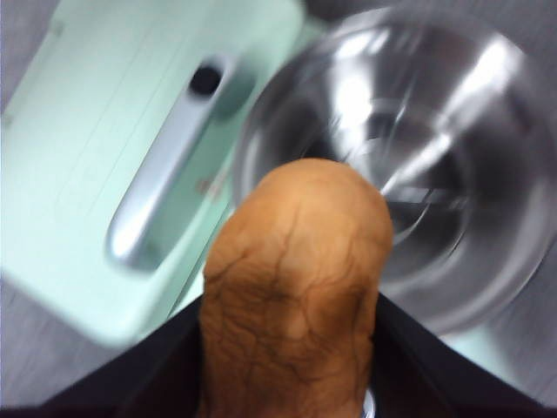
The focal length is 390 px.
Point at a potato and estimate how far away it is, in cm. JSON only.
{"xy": [296, 288], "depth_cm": 8.8}
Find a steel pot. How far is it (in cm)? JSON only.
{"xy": [435, 174], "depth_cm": 22.6}
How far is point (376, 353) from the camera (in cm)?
10.0
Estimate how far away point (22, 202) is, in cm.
26.6
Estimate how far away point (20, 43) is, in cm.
38.3
